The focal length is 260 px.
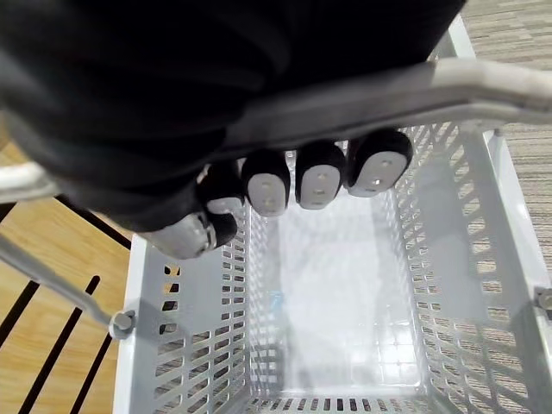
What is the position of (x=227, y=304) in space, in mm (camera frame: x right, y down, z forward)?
(-47, 98, 293)

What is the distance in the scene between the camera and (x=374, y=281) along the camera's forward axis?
0.357 metres

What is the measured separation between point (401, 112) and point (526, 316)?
15.3 centimetres

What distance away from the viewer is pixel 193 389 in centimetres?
22.5

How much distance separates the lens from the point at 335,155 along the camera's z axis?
7.5cm

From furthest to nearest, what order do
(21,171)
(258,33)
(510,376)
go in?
(510,376)
(21,171)
(258,33)

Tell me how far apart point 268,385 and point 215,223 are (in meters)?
0.307

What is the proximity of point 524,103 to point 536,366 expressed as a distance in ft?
0.502

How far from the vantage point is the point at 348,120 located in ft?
0.216

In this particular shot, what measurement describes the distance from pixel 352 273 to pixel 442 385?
5.90 inches

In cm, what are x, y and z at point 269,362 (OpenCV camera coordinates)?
(0.0, 18.4, 32.9)

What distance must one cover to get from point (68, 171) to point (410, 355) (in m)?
0.359

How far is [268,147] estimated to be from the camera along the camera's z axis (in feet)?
0.246

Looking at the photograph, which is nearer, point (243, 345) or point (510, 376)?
point (510, 376)

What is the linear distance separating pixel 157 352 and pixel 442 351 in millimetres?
256

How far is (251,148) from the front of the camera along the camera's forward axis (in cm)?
7.5

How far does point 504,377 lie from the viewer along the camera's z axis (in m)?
0.167

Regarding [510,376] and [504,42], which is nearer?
[510,376]

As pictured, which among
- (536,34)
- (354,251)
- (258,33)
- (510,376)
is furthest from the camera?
(536,34)

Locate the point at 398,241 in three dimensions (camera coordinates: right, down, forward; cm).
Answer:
(18.0, 3.3, 36.2)

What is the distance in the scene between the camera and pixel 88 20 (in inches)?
1.35

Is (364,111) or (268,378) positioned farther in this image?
(268,378)

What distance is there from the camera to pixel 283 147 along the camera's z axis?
75mm
